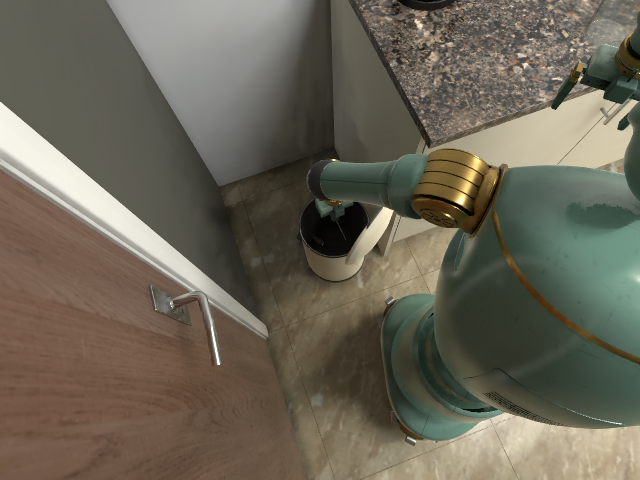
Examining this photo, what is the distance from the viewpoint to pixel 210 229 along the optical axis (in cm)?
126.8

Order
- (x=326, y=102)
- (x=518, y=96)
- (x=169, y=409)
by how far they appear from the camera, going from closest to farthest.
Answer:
(x=169, y=409) → (x=518, y=96) → (x=326, y=102)

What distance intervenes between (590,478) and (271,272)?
4.500 ft

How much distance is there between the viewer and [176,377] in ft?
1.919

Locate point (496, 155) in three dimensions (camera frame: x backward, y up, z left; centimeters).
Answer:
(-115.8, 24.1, -50.2)

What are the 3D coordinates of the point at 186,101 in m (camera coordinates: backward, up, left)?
(-1.352, 0.460, 0.444)

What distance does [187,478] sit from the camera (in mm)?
505

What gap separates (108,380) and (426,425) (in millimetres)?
1097

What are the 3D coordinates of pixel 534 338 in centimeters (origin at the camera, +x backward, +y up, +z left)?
(-49.8, -12.0, -26.2)

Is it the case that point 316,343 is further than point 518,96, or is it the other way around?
point 316,343

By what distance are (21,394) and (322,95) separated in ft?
4.765

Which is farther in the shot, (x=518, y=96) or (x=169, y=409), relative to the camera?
(x=518, y=96)

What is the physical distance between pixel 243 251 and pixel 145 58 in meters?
0.846

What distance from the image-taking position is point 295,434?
1.505 metres

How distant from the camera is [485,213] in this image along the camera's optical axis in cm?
57.3

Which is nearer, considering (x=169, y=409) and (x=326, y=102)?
(x=169, y=409)

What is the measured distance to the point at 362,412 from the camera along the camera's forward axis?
1.519 m

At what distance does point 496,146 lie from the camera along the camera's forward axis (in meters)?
1.101

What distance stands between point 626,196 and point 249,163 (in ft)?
4.897

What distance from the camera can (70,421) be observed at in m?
0.333

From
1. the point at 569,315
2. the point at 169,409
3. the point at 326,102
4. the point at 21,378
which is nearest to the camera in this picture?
the point at 21,378

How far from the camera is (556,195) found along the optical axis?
1.664ft

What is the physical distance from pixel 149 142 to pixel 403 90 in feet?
1.893
